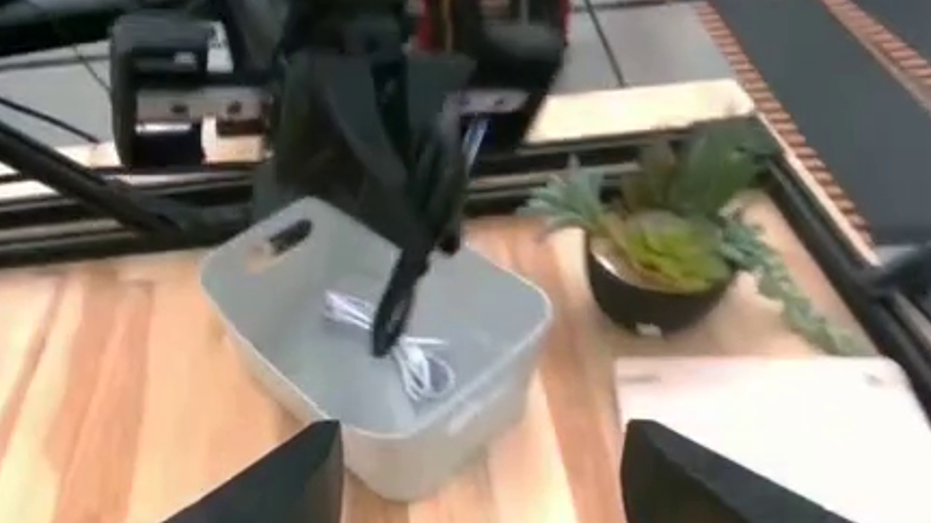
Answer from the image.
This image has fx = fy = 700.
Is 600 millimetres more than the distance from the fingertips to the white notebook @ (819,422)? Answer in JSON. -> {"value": true}
